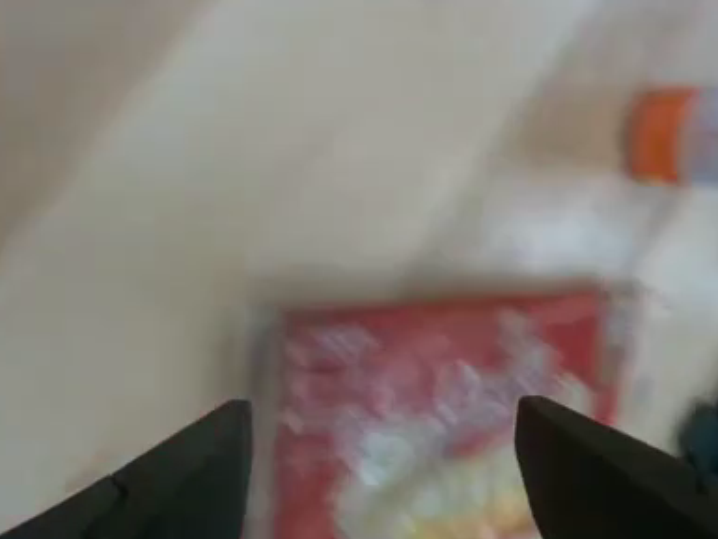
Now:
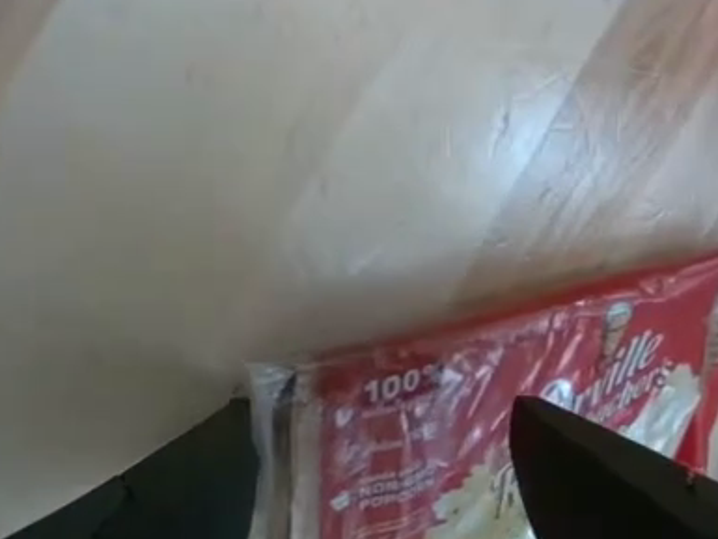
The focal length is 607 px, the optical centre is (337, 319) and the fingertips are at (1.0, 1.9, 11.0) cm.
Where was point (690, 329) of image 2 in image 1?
[581, 348]
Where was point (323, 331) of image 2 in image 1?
[291, 292]
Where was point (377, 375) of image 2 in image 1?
[329, 332]
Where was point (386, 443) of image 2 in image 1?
[330, 383]
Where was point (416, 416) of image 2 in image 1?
[355, 367]
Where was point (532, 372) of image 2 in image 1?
[450, 354]
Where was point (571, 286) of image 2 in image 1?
[481, 296]
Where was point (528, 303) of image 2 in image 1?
[445, 302]
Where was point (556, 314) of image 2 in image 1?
[469, 315]
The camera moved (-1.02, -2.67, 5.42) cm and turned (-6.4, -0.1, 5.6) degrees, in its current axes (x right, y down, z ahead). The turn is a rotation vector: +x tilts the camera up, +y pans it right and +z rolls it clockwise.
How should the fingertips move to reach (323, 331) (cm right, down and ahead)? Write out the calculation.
Same point in image 1: (291, 292)
Lens distortion: small
Corrected for the turn = (291, 292) rotated by (6.4, 0.1, -5.6) degrees = (286, 228)
Disparity in y = 228 − 331 = -103 px
Pixels from centre = 228 − 319 = -91 px
Depth = (focal length × move down − pixels from centre × move ahead) ÷ disparity = (607 × (-2.67) − (-91) × 5.42) ÷ (-103) = (-1620.69 − (-493.22)) ÷ (-103) = -1127.47 ÷ (-103) = 10.9 cm
Right of the camera = (x − centre x) × depth ÷ focal length = (323 − 337) × 10.9 ÷ 607 = -0.3 cm
Down from the camera = (y − centre y) × depth ÷ focal length = (331 − 319) × 10.9 ÷ 607 = 0.2 cm
Offset = (right, down, depth) − fingertips = (-0.3, 0.2, 10.9) − (1.0, 1.9, 11.0) = (-1.3, -1.7, -0.1) cm
Between the fingers? maybe
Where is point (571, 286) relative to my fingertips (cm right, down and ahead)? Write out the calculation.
Same point in image 1: (481, 296)
Lens distortion: small
Corrected for the turn = (481, 296) rotated by (6.4, 0.1, -5.6) degrees = (478, 213)
Disparity in x = 478 − 571 = -93 px
Pixels from centre = 478 − 337 = 141 px
Depth = (focal length × move right − pixels from centre × move ahead) ÷ disparity = (607 × (-1.02) − 141 × 5.42) ÷ (-93) = (-619.14 − 764.22) ÷ (-93) = -1383.36 ÷ (-93) = 14.9 cm
Right of the camera = (x − centre x) × depth ÷ focal length = (571 − 337) × 14.9 ÷ 607 = 5.7 cm
Down from the camera = (y − centre y) × depth ÷ focal length = (286 − 319) × 14.9 ÷ 607 = -0.8 cm
Offset = (right, down, depth) − fingertips = (5.7, -0.8, 14.9) − (1.0, 1.9, 11.0) = (4.7, -2.7, 3.9) cm
Between the fingers? no
